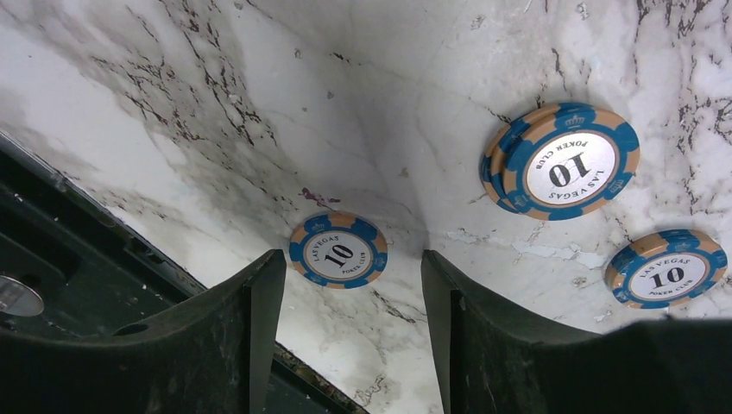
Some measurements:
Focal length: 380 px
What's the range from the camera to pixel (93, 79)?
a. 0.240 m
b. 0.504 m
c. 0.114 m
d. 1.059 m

c. 0.114 m

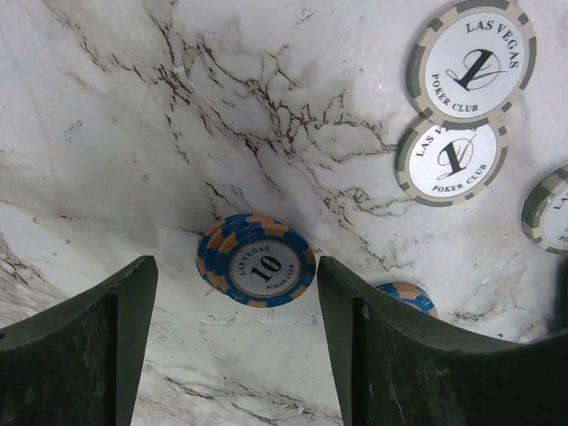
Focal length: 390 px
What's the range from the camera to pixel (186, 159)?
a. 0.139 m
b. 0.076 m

a. 0.139 m

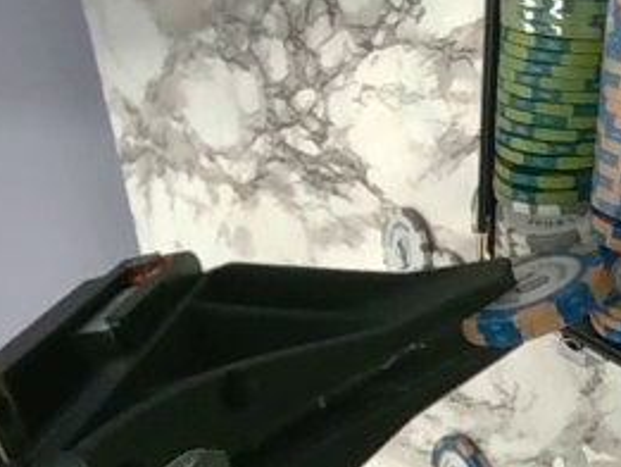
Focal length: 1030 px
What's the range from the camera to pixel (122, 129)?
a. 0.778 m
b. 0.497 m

a. 0.778 m

